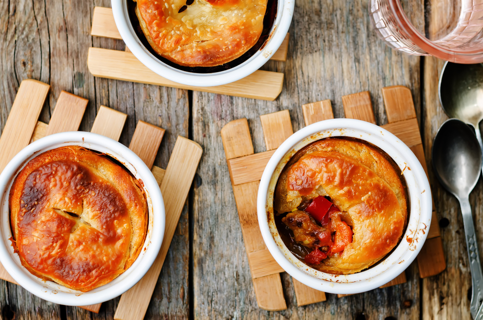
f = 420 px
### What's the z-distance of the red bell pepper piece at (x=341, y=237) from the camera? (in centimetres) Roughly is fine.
Approximately 24cm.

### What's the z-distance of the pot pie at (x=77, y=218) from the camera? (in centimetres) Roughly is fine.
Approximately 24cm.

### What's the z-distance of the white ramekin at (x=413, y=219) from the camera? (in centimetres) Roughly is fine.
Approximately 25cm.

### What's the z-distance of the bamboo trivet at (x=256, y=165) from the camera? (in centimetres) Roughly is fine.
Approximately 28cm.

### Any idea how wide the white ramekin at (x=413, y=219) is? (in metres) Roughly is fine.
Approximately 0.10m.

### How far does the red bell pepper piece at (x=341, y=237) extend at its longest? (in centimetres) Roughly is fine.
Approximately 2cm.

